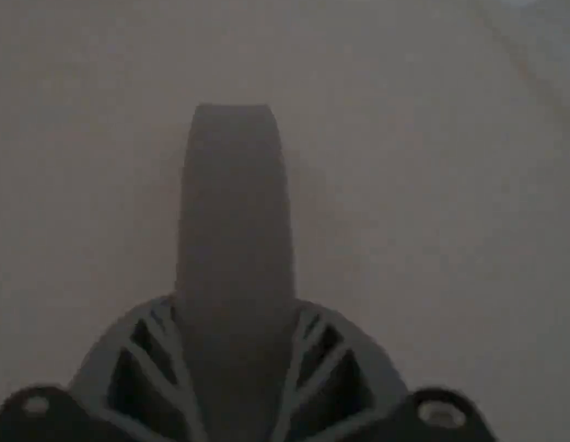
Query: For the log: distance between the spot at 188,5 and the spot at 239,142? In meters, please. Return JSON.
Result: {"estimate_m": 0.152}
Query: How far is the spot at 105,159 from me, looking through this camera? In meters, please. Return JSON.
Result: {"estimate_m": 0.191}
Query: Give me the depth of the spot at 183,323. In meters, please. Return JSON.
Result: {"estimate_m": 0.110}
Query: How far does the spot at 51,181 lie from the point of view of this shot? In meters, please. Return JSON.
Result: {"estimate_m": 0.184}
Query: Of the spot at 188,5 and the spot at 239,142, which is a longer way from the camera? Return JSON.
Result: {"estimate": "spot at 188,5"}
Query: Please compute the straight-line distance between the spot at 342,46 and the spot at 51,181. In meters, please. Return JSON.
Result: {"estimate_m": 0.141}
